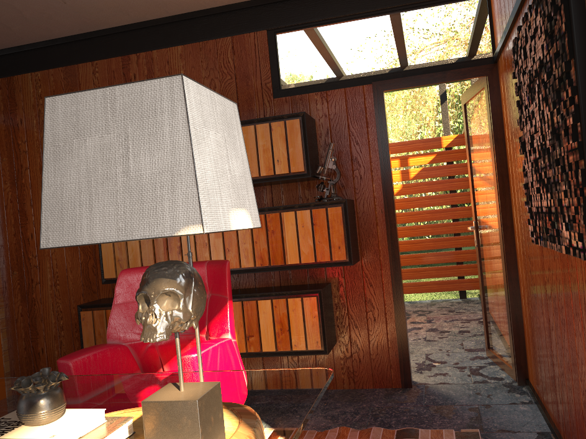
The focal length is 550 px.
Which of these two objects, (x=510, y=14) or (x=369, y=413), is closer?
(x=510, y=14)

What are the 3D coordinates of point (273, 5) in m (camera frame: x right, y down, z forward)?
(-0.13, -1.40, 3.59)

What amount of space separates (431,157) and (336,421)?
4223mm

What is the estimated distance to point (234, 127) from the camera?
1.16 m

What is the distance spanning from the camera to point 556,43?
1.59 meters

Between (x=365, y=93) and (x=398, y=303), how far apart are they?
134 centimetres

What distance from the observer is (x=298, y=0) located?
3551 mm

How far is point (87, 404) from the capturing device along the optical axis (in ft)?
5.19

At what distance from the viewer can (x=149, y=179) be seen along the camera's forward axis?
0.94 metres

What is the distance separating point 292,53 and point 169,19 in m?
0.89

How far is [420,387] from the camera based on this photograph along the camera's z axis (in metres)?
3.42

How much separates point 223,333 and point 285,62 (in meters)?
1.98

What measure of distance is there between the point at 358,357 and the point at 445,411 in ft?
2.26

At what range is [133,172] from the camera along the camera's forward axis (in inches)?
37.3

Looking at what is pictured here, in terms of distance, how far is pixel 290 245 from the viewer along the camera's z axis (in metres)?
3.27

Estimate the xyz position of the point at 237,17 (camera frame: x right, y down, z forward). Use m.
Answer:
(-0.37, -1.35, 3.65)

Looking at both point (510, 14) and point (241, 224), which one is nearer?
point (241, 224)

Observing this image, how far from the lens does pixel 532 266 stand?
108 inches

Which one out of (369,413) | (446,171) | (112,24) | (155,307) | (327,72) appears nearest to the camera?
(155,307)

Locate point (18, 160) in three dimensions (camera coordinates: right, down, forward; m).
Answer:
(-2.03, -0.43, 4.09)

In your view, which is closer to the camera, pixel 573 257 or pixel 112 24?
pixel 573 257

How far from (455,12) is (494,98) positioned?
23.2 inches

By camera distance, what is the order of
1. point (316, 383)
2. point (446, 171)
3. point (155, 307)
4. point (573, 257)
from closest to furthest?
point (155, 307)
point (316, 383)
point (573, 257)
point (446, 171)
